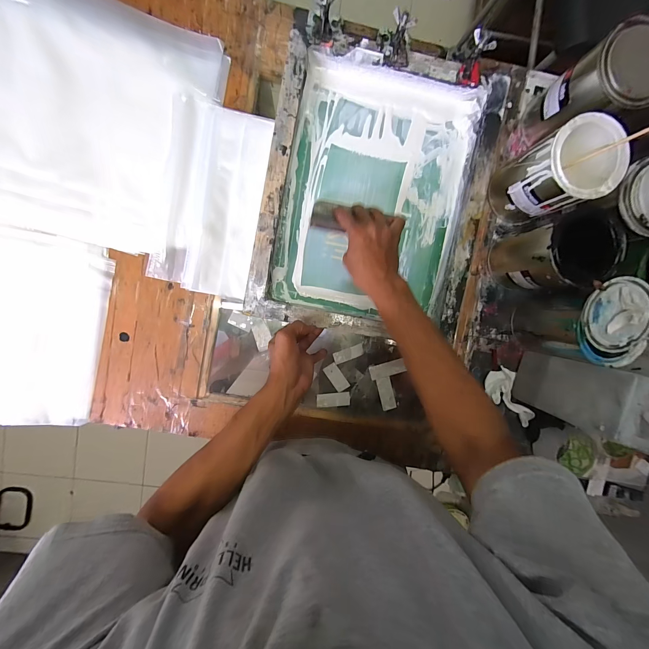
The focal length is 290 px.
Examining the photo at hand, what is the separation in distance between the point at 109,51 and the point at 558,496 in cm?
81.1

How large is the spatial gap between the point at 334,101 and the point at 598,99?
38.7 cm

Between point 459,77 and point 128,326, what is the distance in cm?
69.6

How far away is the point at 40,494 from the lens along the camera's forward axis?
142.0cm

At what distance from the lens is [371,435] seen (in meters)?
0.56

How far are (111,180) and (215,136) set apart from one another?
185 millimetres

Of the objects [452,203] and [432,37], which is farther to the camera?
[432,37]

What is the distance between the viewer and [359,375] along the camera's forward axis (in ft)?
1.83

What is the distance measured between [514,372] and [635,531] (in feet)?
2.02

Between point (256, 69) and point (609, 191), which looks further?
point (256, 69)

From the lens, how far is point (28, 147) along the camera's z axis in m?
0.46

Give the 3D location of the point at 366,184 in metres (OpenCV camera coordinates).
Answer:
(0.074, -0.247, 0.519)

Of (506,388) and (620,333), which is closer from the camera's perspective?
(620,333)

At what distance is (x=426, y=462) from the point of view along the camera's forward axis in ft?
1.91

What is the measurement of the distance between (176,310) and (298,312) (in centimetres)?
21.8

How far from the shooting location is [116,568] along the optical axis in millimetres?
258

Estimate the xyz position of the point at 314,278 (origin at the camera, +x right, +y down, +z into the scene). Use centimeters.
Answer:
(-1.9, -8.2, 52.3)

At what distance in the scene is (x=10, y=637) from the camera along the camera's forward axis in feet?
0.66

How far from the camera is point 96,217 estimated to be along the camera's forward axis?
0.48 meters

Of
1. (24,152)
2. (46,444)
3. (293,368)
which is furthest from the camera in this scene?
(46,444)

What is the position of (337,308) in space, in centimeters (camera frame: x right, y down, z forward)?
(2.3, -2.9, 53.2)

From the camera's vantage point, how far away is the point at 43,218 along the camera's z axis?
0.46 metres

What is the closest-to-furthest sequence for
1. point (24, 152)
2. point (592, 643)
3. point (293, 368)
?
point (592, 643) → point (293, 368) → point (24, 152)
